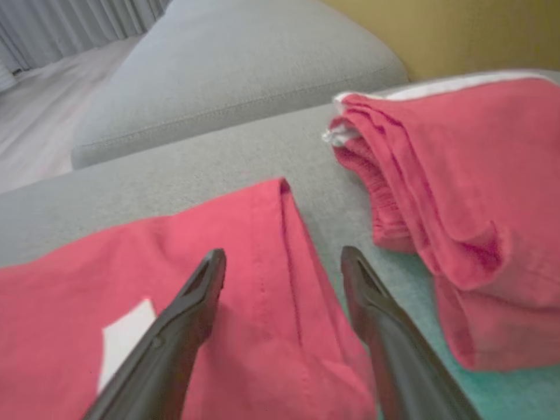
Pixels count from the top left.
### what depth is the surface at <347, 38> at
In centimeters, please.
48.4 centimeters

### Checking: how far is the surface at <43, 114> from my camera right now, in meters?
1.758 meters

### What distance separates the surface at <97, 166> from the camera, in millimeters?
292 millimeters

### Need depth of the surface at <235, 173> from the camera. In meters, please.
0.207 meters

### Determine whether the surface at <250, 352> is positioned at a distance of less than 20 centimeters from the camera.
yes

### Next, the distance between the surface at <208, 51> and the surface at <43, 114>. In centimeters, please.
184.5 centimeters

